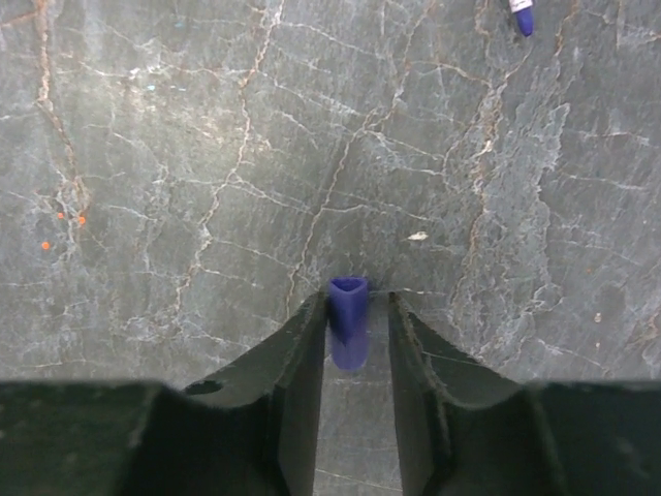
Question: From the camera's viewpoint, is the surface at (235,377) closer in than the surface at (57,271)?
[A] Yes [B] No
Answer: A

Question: Which object has the greater depth, the surface at (51,442) or the surface at (182,88)?
[A] the surface at (51,442) [B] the surface at (182,88)
Answer: B

Question: Give me the range from the camera to the blue-purple pen cap at pixel (348,320).
[A] 5.7 inches [B] 12.4 inches
Answer: A

Question: the depth at the surface at (331,168)?
[A] 2.7 inches [B] 1.3 inches [C] 0.7 inches [D] 5.5 inches
Answer: D

Question: What's the depth of the surface at (389,141) in this frame?
[A] 9.6 inches [B] 5.3 inches [C] 17.4 inches [D] 31.3 inches
Answer: B

Question: What's the z-distance of the surface at (126,175) from the camera?
[A] 5.5 inches [B] 1.3 inches [C] 2.6 inches
Answer: A

